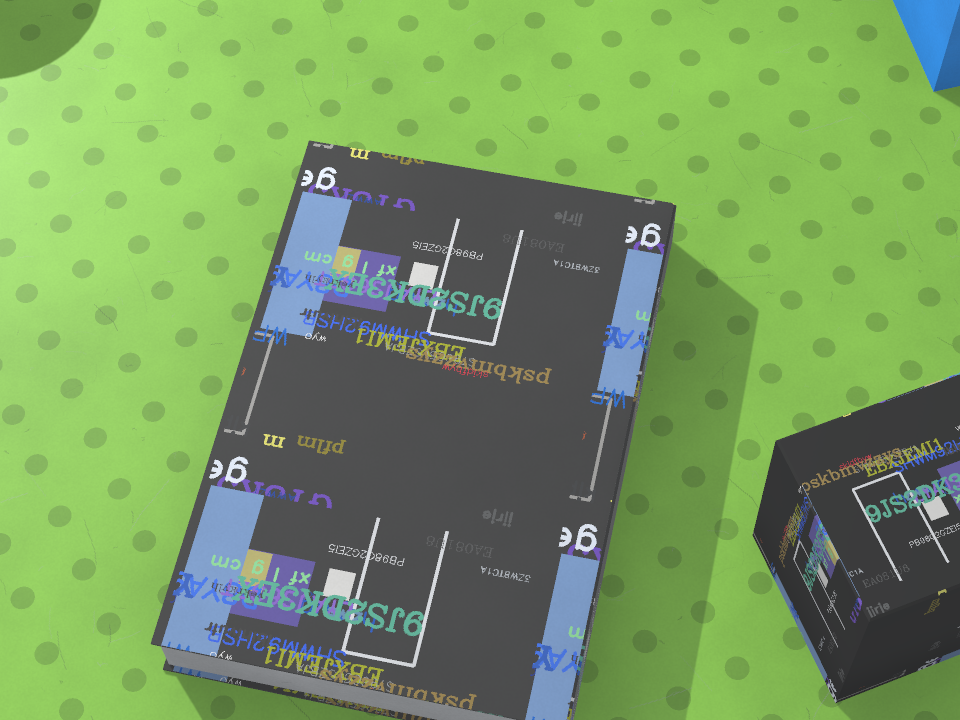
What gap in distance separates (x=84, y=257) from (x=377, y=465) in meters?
0.15

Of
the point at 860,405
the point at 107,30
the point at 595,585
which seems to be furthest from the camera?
the point at 107,30

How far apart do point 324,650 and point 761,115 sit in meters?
0.27

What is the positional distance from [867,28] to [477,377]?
0.22m

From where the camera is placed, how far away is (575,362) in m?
0.68

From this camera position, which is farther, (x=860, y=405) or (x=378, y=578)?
(x=860, y=405)

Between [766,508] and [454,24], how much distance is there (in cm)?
24.4

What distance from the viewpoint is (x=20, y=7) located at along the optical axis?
0.79 metres

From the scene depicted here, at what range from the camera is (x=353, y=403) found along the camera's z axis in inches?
26.44

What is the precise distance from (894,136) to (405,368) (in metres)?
0.21

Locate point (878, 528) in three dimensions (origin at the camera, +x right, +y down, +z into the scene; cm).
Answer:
(11.8, 5.0, 59.3)

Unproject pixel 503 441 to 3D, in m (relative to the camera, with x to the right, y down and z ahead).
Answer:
(0.008, 0.027, 0.664)

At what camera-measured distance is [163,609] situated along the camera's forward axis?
638mm

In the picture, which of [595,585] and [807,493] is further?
[595,585]

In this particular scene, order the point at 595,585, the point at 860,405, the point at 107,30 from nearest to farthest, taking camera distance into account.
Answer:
1. the point at 595,585
2. the point at 860,405
3. the point at 107,30

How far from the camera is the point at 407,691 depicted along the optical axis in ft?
2.04

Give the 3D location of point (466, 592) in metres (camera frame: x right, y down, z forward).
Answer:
(-0.004, 0.074, 0.639)

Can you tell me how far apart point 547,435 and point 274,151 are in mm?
167

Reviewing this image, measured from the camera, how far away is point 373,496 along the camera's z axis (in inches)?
25.80

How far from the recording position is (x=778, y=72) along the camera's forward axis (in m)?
0.76

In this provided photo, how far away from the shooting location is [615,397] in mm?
671

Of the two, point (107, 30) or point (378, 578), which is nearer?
point (378, 578)

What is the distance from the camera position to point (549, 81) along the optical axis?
0.76m
